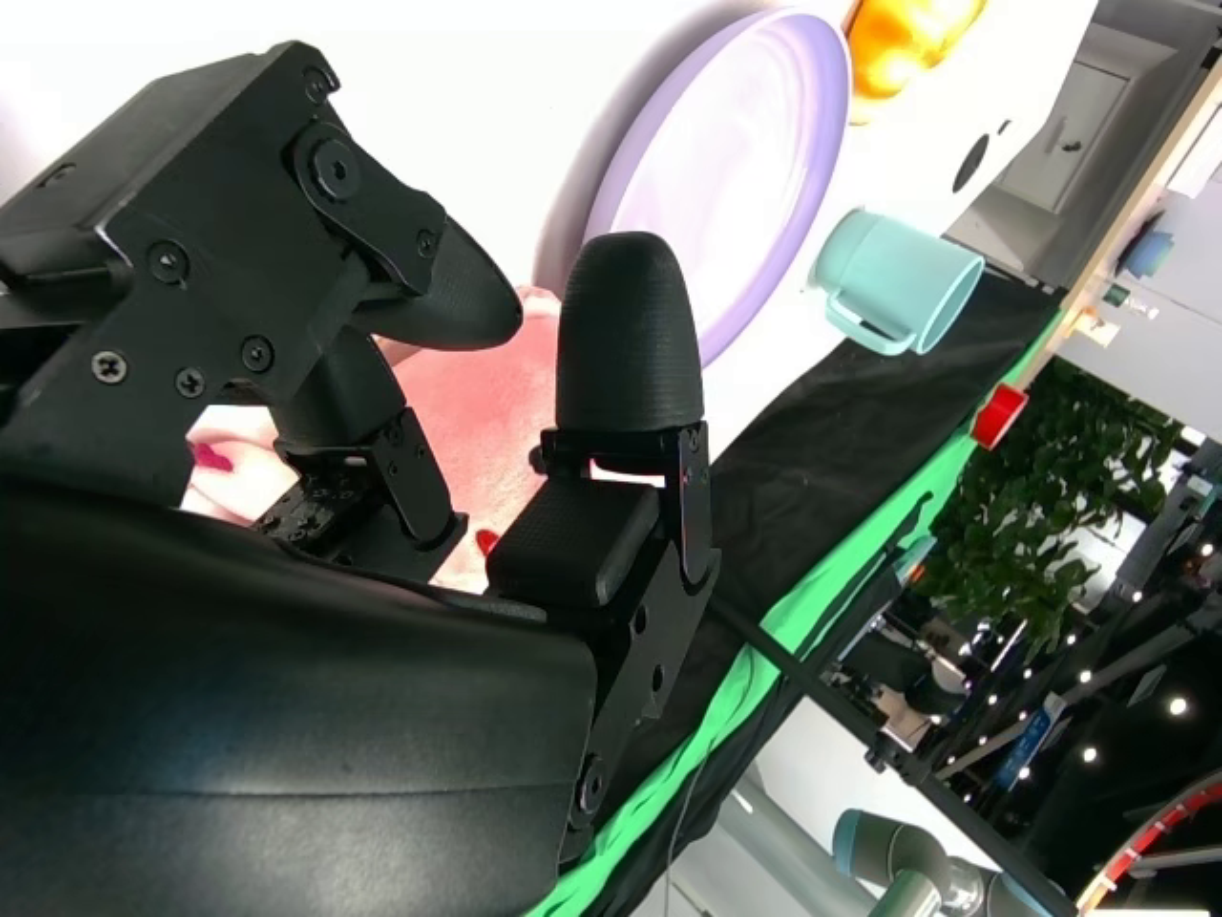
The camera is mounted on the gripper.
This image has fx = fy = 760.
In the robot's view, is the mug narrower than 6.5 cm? No.
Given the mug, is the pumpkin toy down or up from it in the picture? Up.
